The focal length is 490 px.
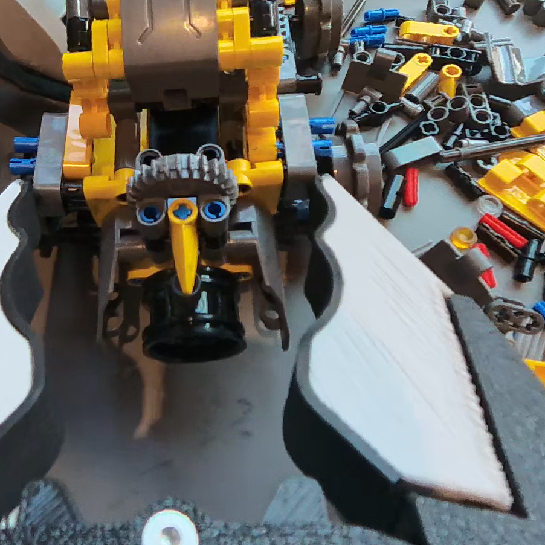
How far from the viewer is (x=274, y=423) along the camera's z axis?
0.539 ft

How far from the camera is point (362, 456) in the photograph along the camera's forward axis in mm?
70

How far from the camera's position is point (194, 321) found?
0.123 meters

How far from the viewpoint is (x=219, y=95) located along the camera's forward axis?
0.128 m

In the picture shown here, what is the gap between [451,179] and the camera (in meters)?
0.207

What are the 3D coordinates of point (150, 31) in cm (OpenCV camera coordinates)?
(-3.1, -6.1, 11.3)

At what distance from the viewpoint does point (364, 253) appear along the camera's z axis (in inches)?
4.27

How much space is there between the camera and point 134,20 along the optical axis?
113 mm

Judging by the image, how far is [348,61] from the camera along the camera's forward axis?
225 mm

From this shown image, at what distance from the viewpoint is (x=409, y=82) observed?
21.3cm
